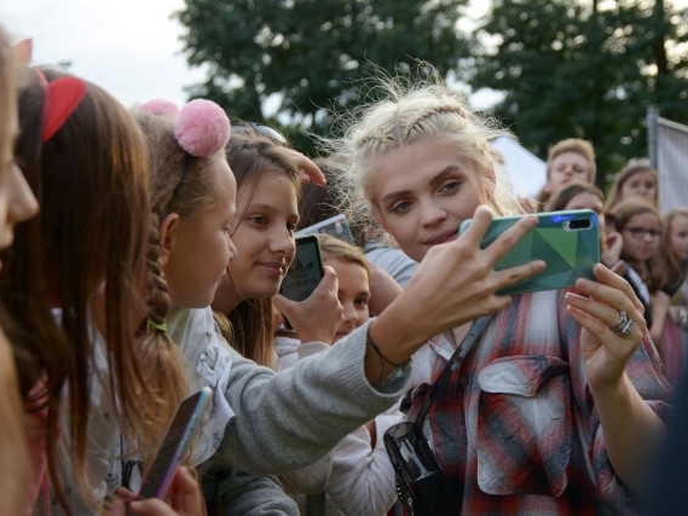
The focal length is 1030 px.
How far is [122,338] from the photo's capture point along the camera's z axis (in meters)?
1.87

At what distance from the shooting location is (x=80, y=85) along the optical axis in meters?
1.75

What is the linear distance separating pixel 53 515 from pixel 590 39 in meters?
27.9

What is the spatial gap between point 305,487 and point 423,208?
0.79 metres

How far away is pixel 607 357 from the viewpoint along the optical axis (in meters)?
2.09

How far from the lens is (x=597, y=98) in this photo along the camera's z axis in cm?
2762

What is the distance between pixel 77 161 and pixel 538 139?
26.6 metres

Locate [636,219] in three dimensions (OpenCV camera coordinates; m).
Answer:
(1.83, -0.24, 6.45)

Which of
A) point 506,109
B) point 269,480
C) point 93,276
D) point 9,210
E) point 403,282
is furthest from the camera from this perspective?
point 506,109

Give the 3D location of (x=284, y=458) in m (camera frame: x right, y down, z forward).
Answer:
(-0.13, 0.43, 2.19)

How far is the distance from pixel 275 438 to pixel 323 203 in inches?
82.3

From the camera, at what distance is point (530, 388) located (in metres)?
2.28

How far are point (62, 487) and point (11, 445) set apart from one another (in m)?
0.63

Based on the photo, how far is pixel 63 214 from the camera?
1.74 metres

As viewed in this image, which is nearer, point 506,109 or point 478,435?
point 478,435

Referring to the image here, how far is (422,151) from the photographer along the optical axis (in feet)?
8.75

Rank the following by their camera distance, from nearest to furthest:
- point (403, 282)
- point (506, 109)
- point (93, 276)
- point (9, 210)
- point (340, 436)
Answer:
point (9, 210), point (93, 276), point (340, 436), point (403, 282), point (506, 109)

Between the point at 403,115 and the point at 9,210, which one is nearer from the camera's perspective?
the point at 9,210

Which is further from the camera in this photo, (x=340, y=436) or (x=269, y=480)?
(x=269, y=480)

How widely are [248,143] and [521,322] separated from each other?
1.09 m

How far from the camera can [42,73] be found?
6.15 ft

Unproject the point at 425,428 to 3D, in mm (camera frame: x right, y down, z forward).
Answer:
(194, 409, 2478)

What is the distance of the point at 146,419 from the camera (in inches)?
80.4
